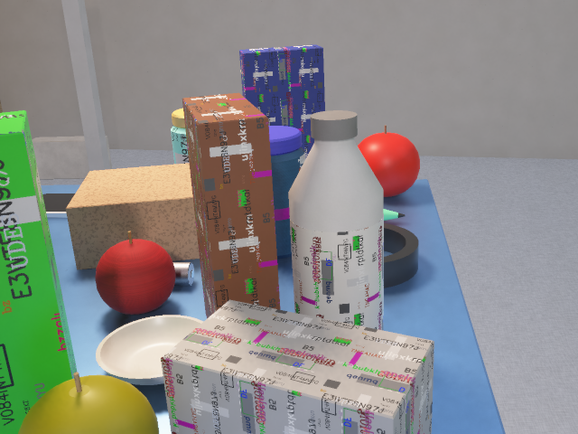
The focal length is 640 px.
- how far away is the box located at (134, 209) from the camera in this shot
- Roughly 60.0 cm.
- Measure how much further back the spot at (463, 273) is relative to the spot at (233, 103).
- The spot at (463, 273) is farther by 200.6 cm.
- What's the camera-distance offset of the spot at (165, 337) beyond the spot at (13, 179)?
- It's 15.5 cm farther away.
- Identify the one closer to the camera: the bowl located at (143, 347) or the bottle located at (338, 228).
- The bottle sits closer.
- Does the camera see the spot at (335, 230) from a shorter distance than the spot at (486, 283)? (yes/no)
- yes
